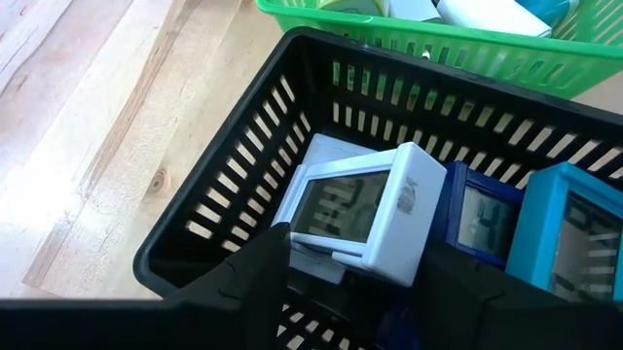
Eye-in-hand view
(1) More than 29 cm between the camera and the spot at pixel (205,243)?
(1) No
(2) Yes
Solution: (1)
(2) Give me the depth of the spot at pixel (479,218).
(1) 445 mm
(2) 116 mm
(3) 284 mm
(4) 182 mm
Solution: (2)
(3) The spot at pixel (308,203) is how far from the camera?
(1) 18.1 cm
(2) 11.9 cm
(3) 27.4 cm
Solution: (2)
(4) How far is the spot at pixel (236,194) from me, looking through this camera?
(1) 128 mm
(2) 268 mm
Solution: (1)
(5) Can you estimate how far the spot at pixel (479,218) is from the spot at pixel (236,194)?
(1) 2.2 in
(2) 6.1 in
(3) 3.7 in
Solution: (3)
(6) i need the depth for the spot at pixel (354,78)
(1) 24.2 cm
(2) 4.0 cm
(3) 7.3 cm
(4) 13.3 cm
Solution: (4)
